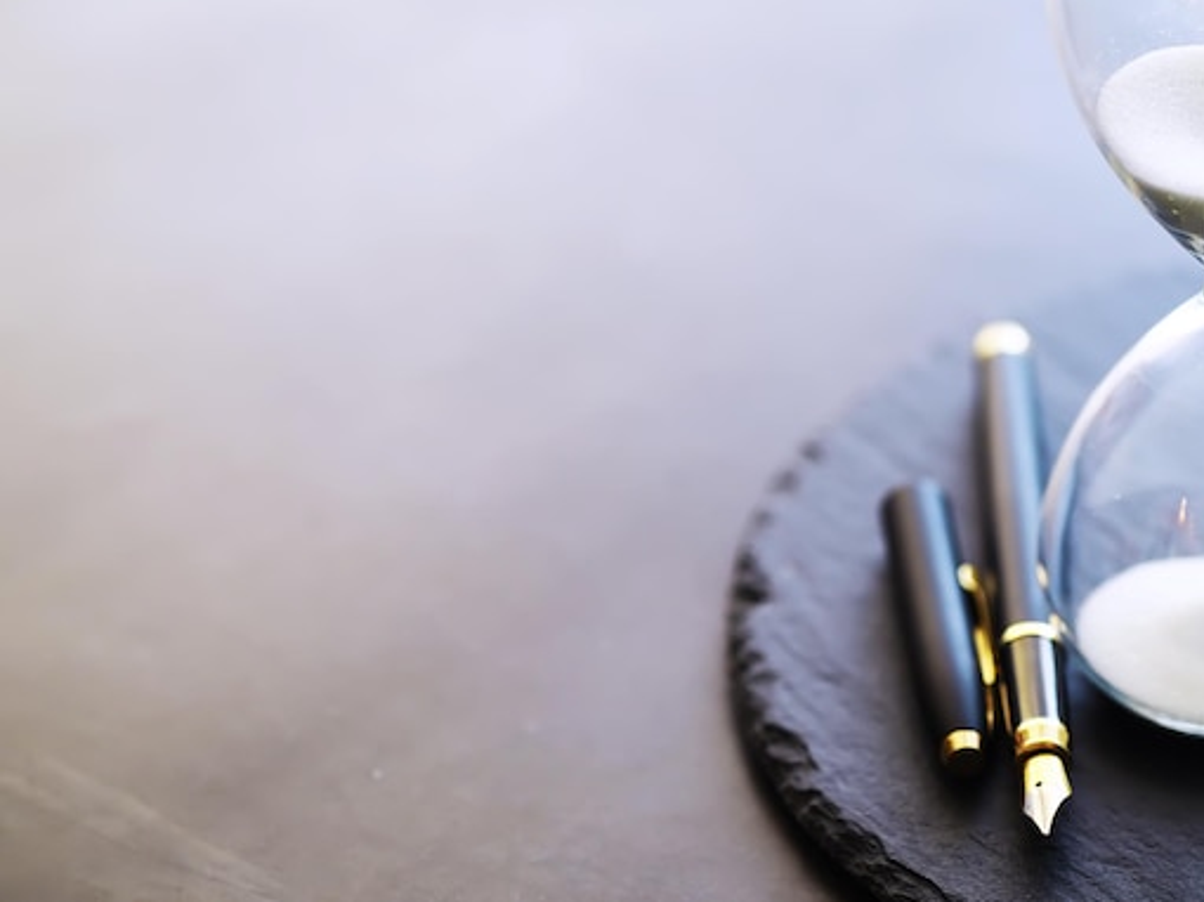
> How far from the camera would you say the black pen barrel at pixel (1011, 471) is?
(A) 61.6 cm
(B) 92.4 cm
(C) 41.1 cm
(A)
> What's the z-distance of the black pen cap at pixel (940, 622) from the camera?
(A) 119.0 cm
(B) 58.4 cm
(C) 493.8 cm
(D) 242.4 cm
(B)
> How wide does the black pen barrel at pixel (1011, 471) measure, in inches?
0.4 in.
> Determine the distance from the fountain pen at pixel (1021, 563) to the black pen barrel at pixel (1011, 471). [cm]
2.9 cm.
